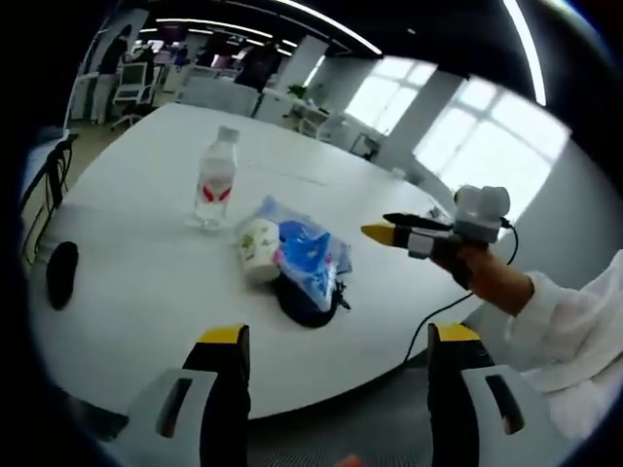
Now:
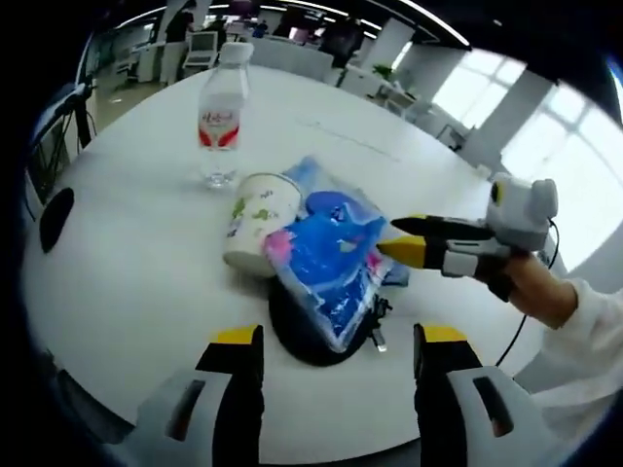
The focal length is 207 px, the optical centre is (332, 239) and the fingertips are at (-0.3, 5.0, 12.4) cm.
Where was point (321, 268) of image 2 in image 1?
[304, 266]
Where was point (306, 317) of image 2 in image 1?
[303, 295]
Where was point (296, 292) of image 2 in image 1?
[297, 280]
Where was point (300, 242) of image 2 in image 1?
[288, 255]
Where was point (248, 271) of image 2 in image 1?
[259, 279]
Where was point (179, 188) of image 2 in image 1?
[175, 233]
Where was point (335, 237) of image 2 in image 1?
[304, 250]
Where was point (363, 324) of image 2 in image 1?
[333, 298]
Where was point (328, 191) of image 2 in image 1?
[287, 221]
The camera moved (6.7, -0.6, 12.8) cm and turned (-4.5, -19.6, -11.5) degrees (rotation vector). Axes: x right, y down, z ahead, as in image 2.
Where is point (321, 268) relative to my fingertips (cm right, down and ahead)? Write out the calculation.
In image 1: (304, 266)
Lens distortion: small
With the camera's turn undone = (304, 266) rotated by (4.5, 19.6, 11.5) degrees = (372, 251)
Shift in x = 372 - 321 = 51 px
Pixels from centre = 372 - 332 = 40 px
Depth = (focal length * move right - pixels from centre * move ahead) / shift = (207 * 6.7 - 40 * 12.8) / 51 = (1386.9 - 512) / 51 = 874.9 / 51 = 17.2 cm
Right of the camera = (x - centre x) * depth / focal length = (321 - 332) * 17.2 / 207 = -0.9 cm
Down from the camera = (y - centre y) * depth / focal length = (268 - 239) * 17.2 / 207 = 2.4 cm
From the fingertips = (right, down, depth) - fingertips = (-0.9, 2.4, 17.2) - (-0.3, 5.0, 12.4) = (-0.6, -2.6, 4.8) cm
If I closed now, would that point be between the fingertips? no
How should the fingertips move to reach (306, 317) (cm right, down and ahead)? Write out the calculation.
In image 1: (303, 295)
Lens distortion: small
With the camera's turn undone = (303, 295) rotated by (4.5, 19.6, 11.5) degrees = (365, 278)
Shift in x = 365 - 306 = 59 px
Pixels from centre = 365 - 332 = 33 px
Depth = (focal length * move right - pixels from centre * move ahead) / shift = (207 * 6.7 - 33 * 12.8) / 59 = (1386.9 - 422.4) / 59 = 964.5 / 59 = 16.3 cm
Right of the camera ~ -2.2 cm
Down from the camera ~ 6.5 cm
From the fingertips = (right, down, depth) - fingertips = (-2.2, 6.5, 16.3) - (-0.3, 5.0, 12.4) = (-1.9, 1.5, 3.9) cm
If I closed now, would that point be between the fingertips? no
